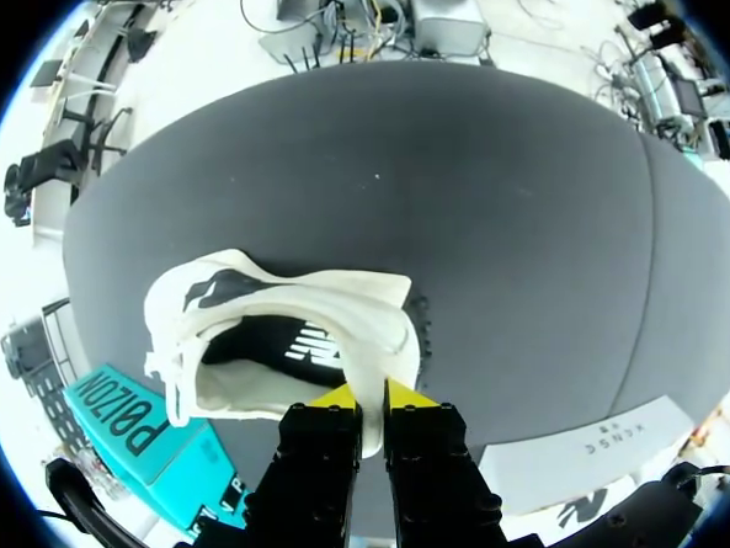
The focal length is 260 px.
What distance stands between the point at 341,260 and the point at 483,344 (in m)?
0.141

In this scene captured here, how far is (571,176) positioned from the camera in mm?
164

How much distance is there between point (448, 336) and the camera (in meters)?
0.208

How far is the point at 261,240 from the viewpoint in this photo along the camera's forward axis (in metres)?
0.220

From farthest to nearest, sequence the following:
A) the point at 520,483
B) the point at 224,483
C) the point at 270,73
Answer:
the point at 270,73 > the point at 224,483 > the point at 520,483

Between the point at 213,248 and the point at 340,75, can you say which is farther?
the point at 213,248

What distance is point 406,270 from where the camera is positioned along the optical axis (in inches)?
8.02

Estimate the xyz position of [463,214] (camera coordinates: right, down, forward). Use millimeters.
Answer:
(76, -46, 189)

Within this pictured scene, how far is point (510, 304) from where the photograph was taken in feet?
0.637

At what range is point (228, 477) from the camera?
0.283m

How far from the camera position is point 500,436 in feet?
0.716

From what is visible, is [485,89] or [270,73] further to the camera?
[270,73]

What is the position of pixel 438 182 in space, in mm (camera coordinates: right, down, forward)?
(57, -71, 187)

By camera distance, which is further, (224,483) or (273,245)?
(224,483)

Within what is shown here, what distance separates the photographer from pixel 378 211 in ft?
0.654

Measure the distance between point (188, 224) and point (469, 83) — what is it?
30.7 cm

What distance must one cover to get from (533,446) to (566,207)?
0.258 meters

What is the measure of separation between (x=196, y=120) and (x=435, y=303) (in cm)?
31.9

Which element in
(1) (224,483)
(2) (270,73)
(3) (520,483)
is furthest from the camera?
(2) (270,73)

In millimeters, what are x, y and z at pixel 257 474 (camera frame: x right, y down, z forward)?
(-176, 318, 298)

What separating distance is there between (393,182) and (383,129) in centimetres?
4.6

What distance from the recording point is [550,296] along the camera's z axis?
0.186m

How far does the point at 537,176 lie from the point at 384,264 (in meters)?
0.151
